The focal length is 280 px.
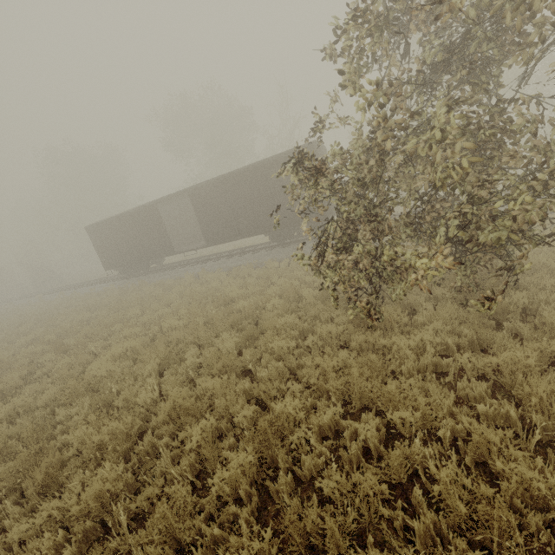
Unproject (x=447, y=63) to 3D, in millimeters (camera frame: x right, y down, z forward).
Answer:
(2948, -3698, 4801)

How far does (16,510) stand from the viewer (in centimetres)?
416

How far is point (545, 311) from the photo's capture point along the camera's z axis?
4.85 metres

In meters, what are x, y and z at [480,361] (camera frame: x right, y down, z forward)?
(3.33, 1.37, 4.55)

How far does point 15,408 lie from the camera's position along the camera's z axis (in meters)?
7.45

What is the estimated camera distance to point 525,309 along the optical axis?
5.85 metres

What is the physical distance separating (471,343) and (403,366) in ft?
4.91

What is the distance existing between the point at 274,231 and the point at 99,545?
14215mm

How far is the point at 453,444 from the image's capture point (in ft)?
11.9

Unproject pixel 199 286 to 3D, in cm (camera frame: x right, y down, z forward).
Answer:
(-380, 45, 1359)

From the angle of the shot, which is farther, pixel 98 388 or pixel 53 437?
pixel 98 388

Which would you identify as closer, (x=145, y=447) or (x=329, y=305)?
(x=145, y=447)

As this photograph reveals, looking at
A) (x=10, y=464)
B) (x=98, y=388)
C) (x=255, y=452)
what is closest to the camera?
(x=255, y=452)

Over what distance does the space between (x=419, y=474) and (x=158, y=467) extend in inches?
151

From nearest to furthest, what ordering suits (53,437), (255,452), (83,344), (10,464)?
(255,452)
(10,464)
(53,437)
(83,344)

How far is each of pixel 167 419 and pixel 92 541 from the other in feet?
5.59

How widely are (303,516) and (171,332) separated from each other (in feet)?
24.4

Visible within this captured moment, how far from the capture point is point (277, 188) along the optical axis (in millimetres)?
14617

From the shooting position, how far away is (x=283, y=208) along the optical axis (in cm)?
1491

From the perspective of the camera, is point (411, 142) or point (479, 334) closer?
point (411, 142)

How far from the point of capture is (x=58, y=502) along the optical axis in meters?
3.81

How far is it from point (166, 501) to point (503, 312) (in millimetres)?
6871
